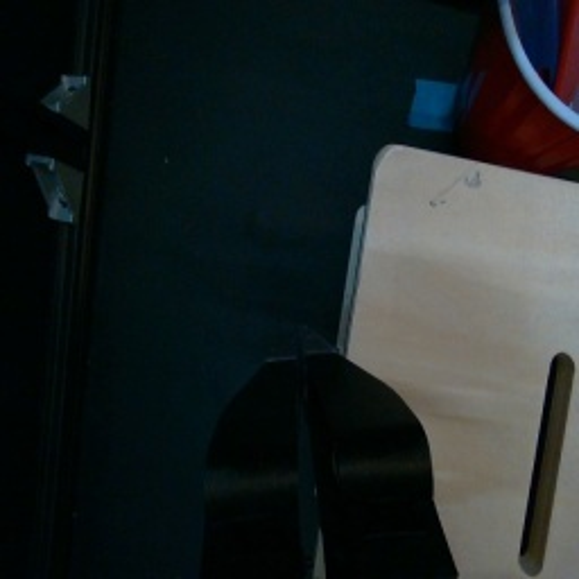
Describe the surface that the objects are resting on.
A dark, plain, flat surface

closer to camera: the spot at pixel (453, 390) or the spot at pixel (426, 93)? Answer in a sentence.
The nearer one is the spot at pixel (453, 390).

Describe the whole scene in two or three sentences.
A dark gripper reaches in from the bottom of the view over a dark surface. To its right is a pale wooden object with rounded corners and a long slot, and behind that is a red round container with a white rim, near a piece of blue tape. On the left, a dark frame edge has metal brackets on it.

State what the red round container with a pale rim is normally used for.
Holding or storing things

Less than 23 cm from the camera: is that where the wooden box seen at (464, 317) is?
Yes.

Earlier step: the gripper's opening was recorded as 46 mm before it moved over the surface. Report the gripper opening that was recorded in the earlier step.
46 mm

